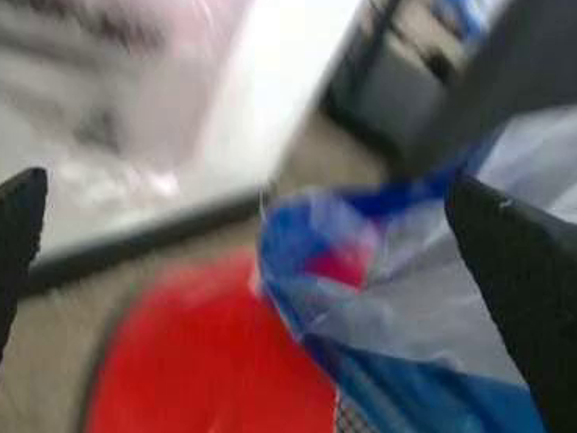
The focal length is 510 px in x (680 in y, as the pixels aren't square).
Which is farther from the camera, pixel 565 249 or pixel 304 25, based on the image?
pixel 304 25

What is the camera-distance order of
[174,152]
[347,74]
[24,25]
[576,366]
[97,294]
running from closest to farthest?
1. [576,366]
2. [24,25]
3. [174,152]
4. [97,294]
5. [347,74]

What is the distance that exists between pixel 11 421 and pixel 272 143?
0.441 meters

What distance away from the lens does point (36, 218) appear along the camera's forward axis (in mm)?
112

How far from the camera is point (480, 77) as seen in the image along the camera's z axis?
767mm

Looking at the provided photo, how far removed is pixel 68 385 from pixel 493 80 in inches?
24.77

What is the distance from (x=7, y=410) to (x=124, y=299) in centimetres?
17.4

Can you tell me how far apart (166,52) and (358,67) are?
3.156ft

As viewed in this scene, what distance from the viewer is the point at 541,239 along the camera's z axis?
104 millimetres

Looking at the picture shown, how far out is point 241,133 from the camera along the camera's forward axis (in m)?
0.662

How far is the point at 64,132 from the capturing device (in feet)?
1.185

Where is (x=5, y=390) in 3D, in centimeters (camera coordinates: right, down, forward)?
(-28.2, 13.1, 47.3)

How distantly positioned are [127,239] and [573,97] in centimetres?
58.1

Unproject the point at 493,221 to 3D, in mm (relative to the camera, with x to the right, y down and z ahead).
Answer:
(42, 1, 117)

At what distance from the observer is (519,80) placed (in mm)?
732

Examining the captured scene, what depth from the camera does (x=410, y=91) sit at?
1.444 metres

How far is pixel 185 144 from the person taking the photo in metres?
0.408

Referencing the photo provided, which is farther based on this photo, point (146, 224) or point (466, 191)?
point (146, 224)

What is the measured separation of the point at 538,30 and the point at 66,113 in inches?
24.08

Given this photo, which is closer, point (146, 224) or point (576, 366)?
point (576, 366)

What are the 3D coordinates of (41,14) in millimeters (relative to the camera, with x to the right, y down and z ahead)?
(-160, -98, 304)

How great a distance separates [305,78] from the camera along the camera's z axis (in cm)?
70.2

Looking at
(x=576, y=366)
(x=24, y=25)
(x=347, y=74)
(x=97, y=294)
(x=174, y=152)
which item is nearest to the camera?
(x=576, y=366)
